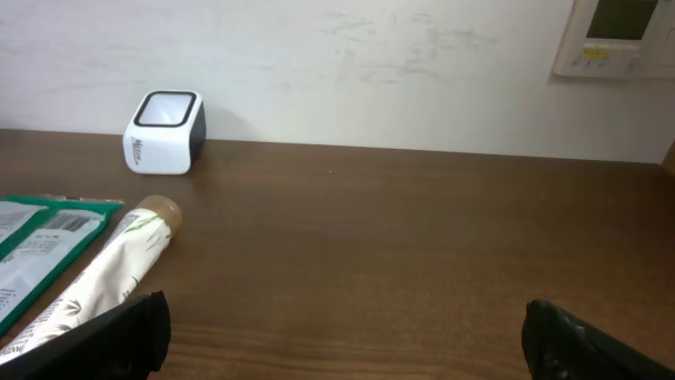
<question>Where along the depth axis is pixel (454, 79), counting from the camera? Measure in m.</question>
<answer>Its depth is about 0.565 m.</answer>
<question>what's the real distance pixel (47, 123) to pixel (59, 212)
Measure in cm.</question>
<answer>Just about 34.4 cm.</answer>
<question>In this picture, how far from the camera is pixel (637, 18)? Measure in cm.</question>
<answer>Maybe 50.3 cm.</answer>
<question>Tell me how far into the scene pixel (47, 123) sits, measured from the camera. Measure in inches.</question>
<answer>The camera is 24.7 in from pixel (47, 123).</answer>
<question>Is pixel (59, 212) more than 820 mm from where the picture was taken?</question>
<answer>No.</answer>
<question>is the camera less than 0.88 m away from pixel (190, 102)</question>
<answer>Yes.</answer>
